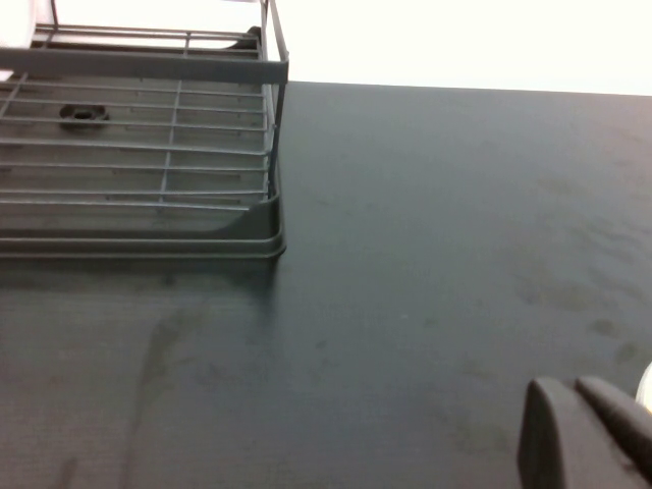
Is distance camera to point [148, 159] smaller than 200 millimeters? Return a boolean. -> False
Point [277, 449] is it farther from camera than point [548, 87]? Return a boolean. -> False
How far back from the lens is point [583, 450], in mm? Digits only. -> 89
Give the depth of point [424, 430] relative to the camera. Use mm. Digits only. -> 320
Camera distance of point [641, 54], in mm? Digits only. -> 693
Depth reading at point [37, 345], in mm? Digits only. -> 326
